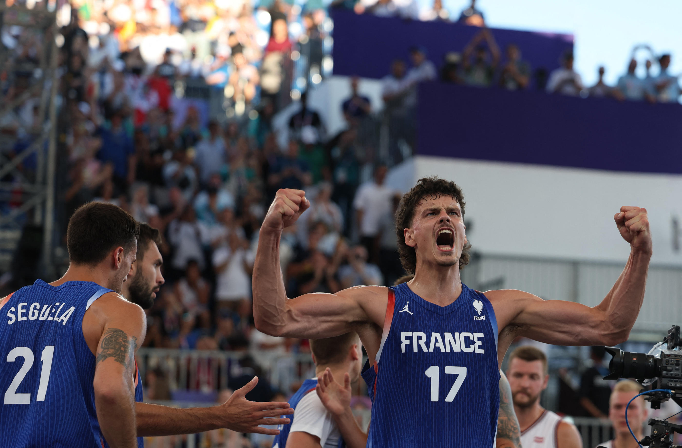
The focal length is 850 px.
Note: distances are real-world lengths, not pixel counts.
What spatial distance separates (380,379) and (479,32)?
14967mm

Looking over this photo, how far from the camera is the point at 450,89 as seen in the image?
50.1 ft

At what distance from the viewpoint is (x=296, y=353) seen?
11391mm

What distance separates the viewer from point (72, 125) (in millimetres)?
13383

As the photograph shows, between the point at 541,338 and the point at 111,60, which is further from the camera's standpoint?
the point at 111,60

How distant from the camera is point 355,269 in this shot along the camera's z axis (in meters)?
12.8

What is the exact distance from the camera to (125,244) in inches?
165

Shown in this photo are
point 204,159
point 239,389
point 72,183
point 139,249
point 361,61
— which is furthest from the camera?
point 361,61

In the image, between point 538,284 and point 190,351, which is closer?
point 190,351

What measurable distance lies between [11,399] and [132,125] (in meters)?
11.8

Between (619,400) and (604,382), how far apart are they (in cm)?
440

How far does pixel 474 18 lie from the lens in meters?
18.7

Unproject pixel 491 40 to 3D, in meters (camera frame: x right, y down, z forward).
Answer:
(3.09, -3.77, 17.39)

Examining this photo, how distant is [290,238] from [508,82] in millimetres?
5473

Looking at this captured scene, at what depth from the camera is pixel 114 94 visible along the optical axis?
14992 mm

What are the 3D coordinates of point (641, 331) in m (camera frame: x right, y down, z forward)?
(4.65, 1.66, 13.10)

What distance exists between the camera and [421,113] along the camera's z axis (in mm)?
15086

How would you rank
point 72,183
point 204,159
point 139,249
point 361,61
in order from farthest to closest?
point 361,61
point 204,159
point 72,183
point 139,249

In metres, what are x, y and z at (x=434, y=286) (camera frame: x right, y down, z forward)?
(0.46, 0.31, 4.22)

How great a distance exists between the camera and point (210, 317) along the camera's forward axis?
12.1m

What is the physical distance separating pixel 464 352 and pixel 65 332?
6.06 feet

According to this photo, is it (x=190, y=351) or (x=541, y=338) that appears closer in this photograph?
(x=541, y=338)

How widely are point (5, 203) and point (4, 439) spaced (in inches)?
353
